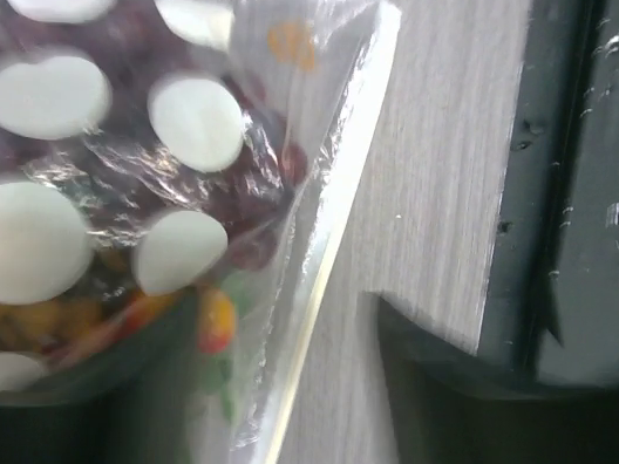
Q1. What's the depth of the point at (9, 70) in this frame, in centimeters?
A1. 11.1cm.

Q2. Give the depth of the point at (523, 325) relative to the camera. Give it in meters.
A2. 0.285m.

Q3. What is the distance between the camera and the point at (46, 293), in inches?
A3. 4.3in.

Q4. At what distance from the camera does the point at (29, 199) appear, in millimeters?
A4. 106mm.

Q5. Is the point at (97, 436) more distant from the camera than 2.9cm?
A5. Yes.

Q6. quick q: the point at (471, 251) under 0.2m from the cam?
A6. No.

